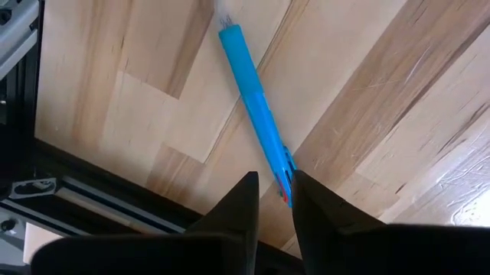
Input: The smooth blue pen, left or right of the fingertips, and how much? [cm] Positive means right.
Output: -0.8
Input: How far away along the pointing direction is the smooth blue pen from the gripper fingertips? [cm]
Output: 5.3
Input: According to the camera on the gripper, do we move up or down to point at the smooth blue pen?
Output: up
